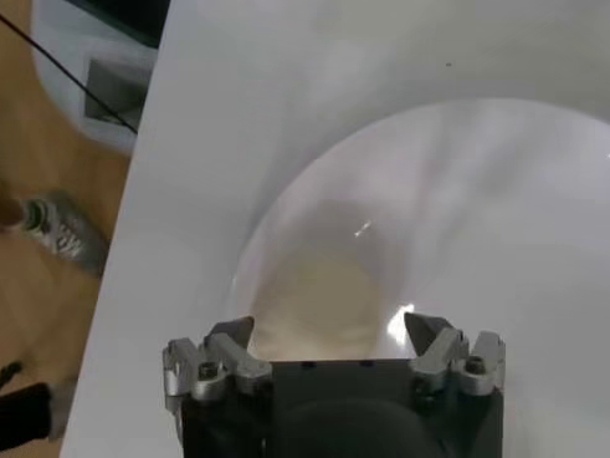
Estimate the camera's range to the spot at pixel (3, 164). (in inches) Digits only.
46.3

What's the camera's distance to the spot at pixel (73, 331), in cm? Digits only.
114.5

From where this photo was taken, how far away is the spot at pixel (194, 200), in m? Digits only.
0.296

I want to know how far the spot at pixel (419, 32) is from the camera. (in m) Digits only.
0.273

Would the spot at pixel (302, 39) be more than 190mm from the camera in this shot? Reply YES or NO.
YES

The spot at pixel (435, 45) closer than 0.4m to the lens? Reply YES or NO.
YES

